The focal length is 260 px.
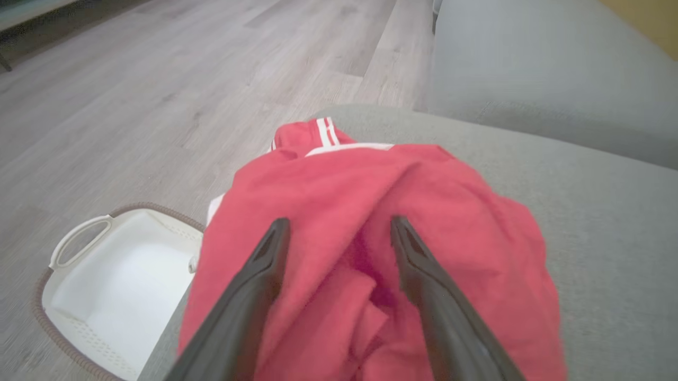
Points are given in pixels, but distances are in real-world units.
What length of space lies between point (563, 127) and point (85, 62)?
1.725 metres

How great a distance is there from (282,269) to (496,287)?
0.239 ft

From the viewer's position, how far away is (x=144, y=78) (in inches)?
40.27

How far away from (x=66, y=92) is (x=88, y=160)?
48.1 cm

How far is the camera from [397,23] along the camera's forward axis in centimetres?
150.3

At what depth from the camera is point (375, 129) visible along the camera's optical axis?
1.005 ft

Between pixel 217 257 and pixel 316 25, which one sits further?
pixel 316 25

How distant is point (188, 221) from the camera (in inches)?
18.04

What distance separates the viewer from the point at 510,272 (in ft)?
0.294

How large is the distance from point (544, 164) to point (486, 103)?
8.97 inches

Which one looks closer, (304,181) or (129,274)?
(304,181)

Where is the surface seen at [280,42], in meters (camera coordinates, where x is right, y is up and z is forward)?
(-0.287, 0.791, 1.261)

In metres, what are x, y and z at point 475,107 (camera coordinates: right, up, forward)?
(0.250, 0.173, 0.468)

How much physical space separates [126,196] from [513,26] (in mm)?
1053

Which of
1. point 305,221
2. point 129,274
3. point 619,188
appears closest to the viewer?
point 305,221

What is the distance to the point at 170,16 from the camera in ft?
4.667

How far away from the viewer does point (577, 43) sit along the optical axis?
51.8 centimetres

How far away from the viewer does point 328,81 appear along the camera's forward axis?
3.461ft

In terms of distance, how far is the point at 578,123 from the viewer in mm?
414

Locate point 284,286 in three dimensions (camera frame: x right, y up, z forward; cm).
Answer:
(-1.8, -2.8, 8.5)

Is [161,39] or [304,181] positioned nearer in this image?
[304,181]

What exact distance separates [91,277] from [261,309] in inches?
22.09

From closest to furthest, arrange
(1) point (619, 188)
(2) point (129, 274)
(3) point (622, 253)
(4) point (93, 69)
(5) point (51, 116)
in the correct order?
1. (3) point (622, 253)
2. (1) point (619, 188)
3. (2) point (129, 274)
4. (5) point (51, 116)
5. (4) point (93, 69)
